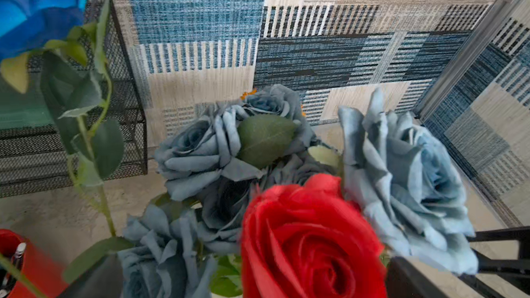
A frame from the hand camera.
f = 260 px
Shift needed to aim at the red rose at x=314, y=295, excluding any forward motion? Measure in centimeters.

Right 2.0 centimetres and down 1.3 centimetres.

